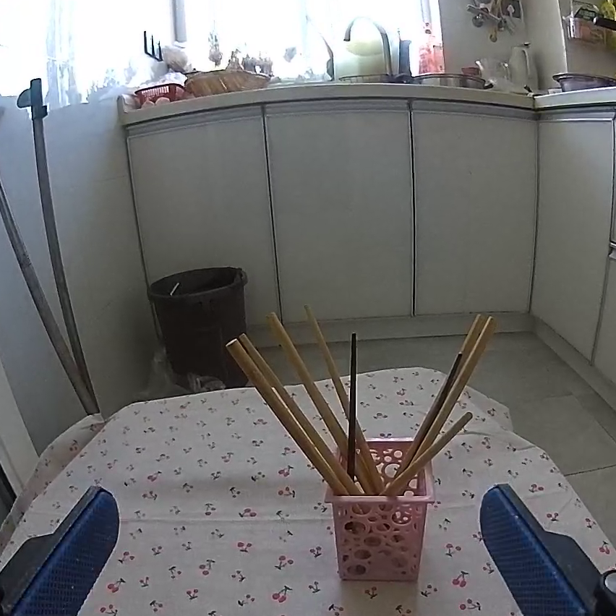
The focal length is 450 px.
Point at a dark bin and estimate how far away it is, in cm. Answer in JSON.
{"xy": [199, 308], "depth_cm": 102.1}
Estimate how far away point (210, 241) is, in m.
1.230
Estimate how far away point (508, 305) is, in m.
1.325
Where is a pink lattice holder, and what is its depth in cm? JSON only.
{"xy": [376, 529], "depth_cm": 31.6}
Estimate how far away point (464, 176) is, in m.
1.136
